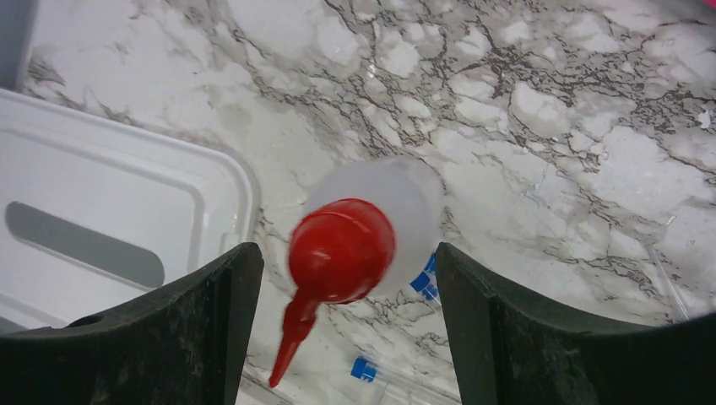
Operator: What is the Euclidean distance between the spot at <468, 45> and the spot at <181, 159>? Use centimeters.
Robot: It comes to 21.6 centimeters.
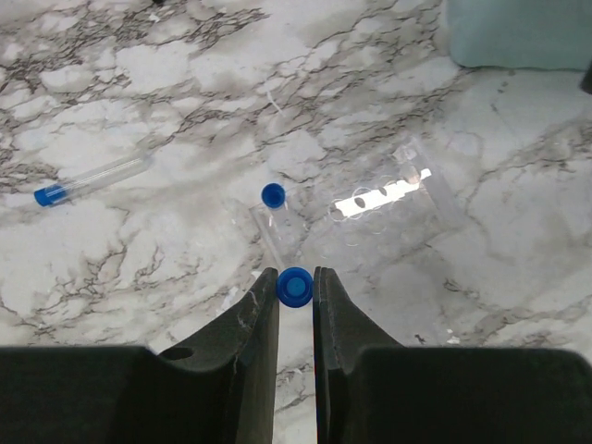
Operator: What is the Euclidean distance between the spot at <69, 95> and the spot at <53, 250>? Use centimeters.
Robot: It comes to 12.0 centimeters.
